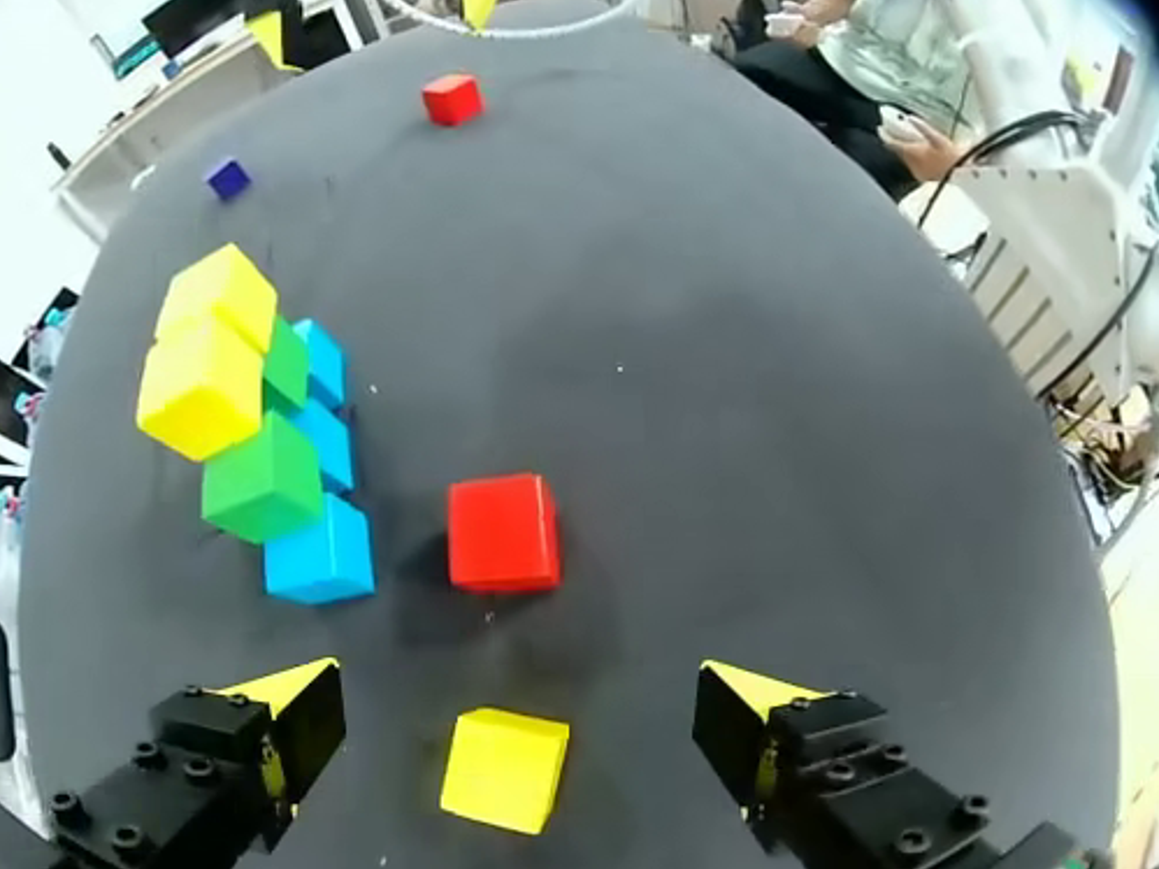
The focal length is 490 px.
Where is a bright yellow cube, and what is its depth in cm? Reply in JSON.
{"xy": [224, 286], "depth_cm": 12.6}
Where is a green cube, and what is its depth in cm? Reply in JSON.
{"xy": [258, 489], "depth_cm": 13.1}
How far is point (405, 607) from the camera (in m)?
0.171
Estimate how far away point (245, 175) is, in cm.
31.1
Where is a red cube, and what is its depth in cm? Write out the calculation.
Location: (502, 519)
Edges: (449, 533), (556, 533)
Apparent span = 556 - 449 = 107 px
Physical span: about 3.2 cm
Depth = focal length * physical span / apparent span = 490 * 3.2 / 107 = 14.7 cm
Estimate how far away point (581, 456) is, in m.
0.178
